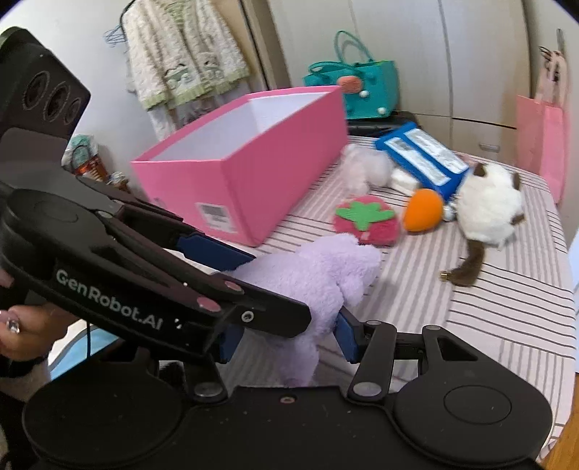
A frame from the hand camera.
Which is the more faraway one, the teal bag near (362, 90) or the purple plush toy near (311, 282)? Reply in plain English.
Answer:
As for the teal bag near (362, 90) and the purple plush toy near (311, 282), the farther away is the teal bag.
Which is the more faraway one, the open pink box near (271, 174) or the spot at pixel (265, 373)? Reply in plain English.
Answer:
As for the open pink box near (271, 174) and the spot at pixel (265, 373), the farther away is the open pink box near (271, 174).
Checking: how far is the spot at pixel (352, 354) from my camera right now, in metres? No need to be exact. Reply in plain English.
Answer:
In this image, the depth of the spot at pixel (352, 354) is roughly 0.10 metres.
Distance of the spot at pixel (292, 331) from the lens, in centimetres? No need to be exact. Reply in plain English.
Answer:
The spot at pixel (292, 331) appears at a camera distance of 13 centimetres.
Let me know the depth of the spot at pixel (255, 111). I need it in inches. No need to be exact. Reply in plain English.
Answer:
From the lens, the spot at pixel (255, 111) is about 19 inches away.
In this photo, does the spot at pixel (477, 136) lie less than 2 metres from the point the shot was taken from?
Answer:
yes
